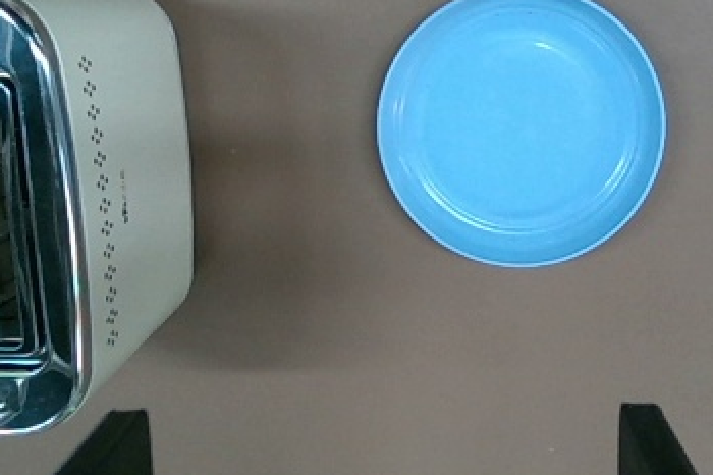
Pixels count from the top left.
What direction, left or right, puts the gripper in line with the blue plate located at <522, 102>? Right.
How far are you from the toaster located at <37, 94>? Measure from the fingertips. 31.3 centimeters.
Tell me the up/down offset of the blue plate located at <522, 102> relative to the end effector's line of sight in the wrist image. Up 4.2 centimeters.
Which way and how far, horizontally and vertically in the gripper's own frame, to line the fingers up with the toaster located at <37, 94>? Left 19.4 centimeters / up 5.6 centimeters.
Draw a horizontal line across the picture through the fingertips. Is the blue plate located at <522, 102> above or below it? Above.
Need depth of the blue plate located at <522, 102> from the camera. 55.9 centimeters.
